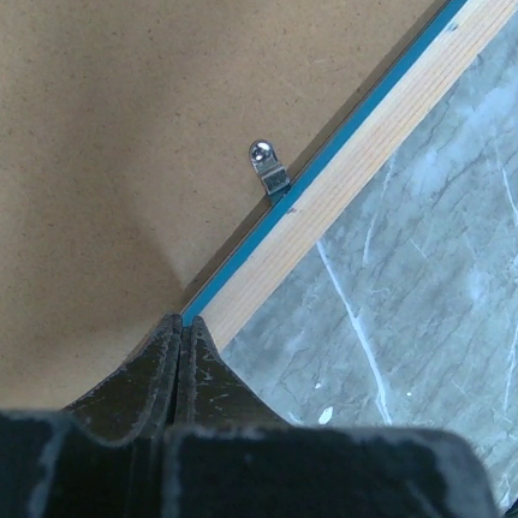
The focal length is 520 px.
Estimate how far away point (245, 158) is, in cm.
15.1
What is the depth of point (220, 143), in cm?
14.8
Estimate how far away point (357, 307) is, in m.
0.19
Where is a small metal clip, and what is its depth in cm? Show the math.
Pixel: (267, 165)
Endpoints: (256, 142), (282, 195)
Size in pixels = sqrt((282 - 256)**2 + (195 - 142)**2) = 59 px
Physical size ~ 1.8 cm
Distance from the camera = focal length * physical size / size in pixels = 520 * 1.8 / 59 = 15.9 cm
